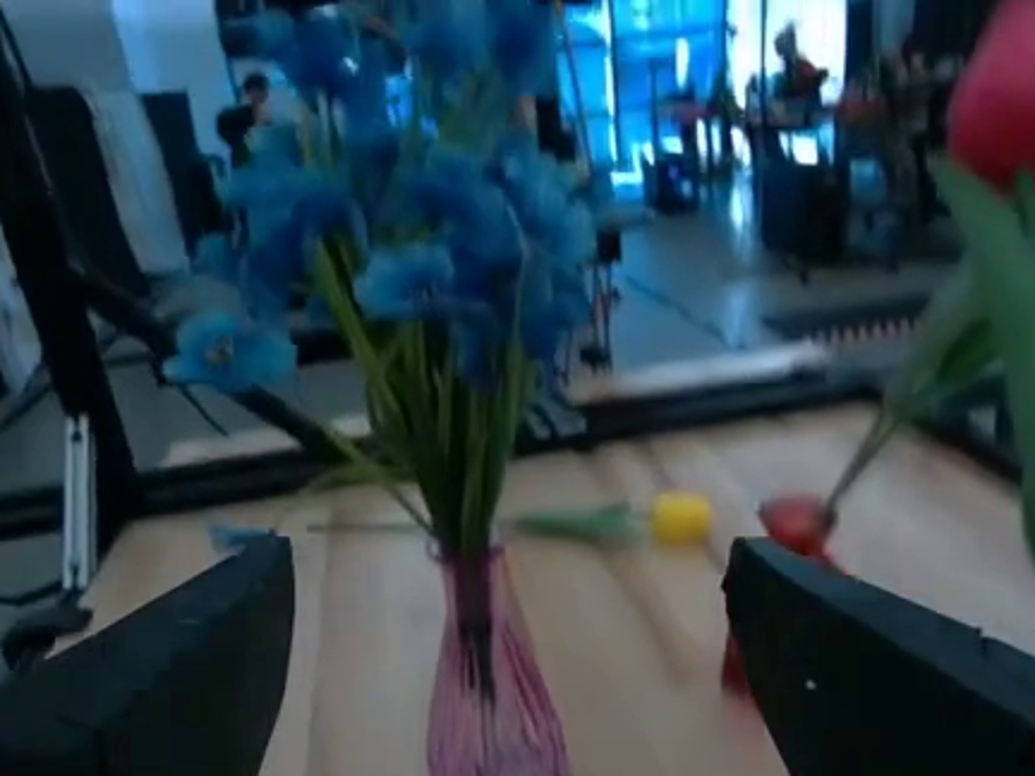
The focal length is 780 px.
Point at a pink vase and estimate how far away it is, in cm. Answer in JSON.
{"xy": [499, 770], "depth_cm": 34.8}
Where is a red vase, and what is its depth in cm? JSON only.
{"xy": [791, 516], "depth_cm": 38.4}
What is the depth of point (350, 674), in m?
0.48
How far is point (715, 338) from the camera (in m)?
3.48
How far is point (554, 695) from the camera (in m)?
0.44
